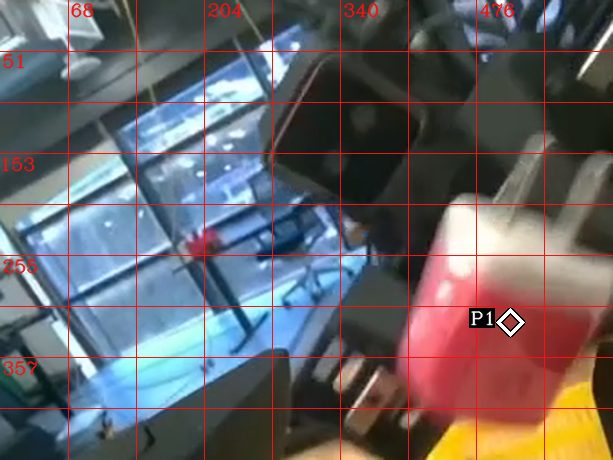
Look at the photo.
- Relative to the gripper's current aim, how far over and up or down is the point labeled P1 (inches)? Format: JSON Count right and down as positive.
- {"right_in": 0.4, "down_in": -0.5}
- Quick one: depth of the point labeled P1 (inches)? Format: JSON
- {"answer_in": 3.9}
